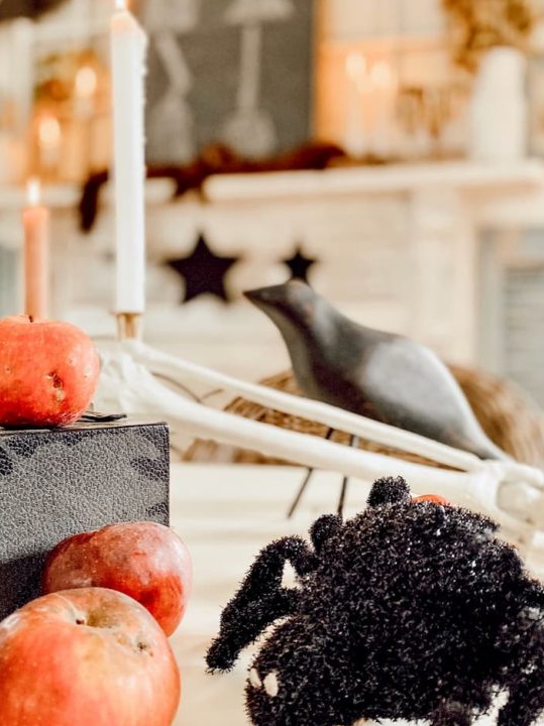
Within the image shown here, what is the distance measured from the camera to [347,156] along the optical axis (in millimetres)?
3208

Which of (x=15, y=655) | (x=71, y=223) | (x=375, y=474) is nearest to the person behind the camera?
(x=15, y=655)

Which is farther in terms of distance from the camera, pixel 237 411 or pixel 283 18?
pixel 283 18

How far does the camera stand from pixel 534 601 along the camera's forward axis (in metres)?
0.33

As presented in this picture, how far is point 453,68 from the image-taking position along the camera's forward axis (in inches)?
125

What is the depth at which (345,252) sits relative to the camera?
3309 mm

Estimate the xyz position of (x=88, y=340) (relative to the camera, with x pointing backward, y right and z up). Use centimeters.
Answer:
(-54, -11, 1)

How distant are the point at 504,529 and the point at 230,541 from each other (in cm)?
24

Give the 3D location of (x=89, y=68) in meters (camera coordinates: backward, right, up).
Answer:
(-3.68, -0.76, 1.23)

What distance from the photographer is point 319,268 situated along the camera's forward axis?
334 centimetres

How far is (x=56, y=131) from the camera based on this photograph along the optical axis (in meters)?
3.70

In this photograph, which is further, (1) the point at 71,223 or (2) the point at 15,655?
(1) the point at 71,223

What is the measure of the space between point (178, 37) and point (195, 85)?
8.5 inches

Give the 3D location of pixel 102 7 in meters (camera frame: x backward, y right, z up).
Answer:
(-3.71, -0.71, 1.49)

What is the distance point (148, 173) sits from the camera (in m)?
3.56

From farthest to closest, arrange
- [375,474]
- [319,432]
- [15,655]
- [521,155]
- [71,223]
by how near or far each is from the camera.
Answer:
[71,223], [521,155], [319,432], [375,474], [15,655]

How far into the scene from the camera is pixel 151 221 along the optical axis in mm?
3585

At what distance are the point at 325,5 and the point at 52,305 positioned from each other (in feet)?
5.30

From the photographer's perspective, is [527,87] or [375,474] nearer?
[375,474]

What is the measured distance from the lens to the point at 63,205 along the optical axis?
12.0ft

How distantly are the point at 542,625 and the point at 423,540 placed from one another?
2.2 inches

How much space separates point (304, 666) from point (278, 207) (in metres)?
3.13

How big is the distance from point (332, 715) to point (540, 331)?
9.55 ft
